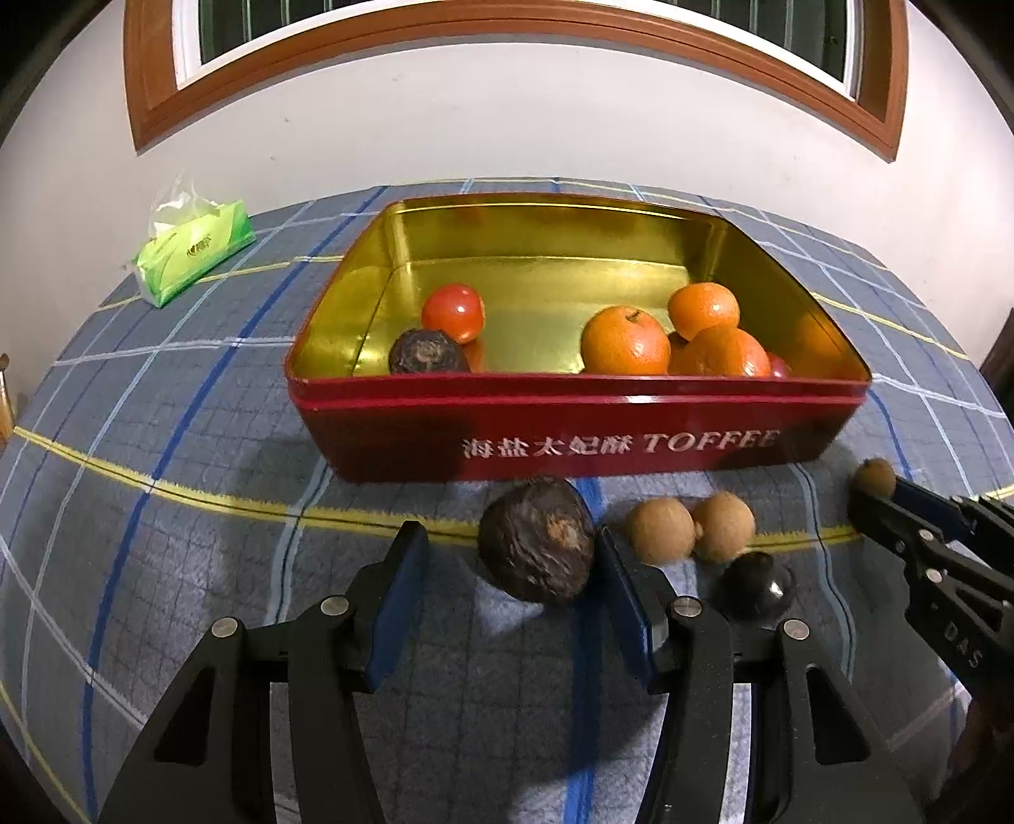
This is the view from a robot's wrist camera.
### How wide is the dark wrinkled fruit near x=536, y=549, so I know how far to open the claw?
3.3 cm

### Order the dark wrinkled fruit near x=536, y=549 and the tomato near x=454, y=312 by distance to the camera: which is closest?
The dark wrinkled fruit

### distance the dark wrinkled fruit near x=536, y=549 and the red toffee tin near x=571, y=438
4.0 cm

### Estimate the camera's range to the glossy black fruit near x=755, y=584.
9.6 cm

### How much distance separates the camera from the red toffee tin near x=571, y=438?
12.4 cm

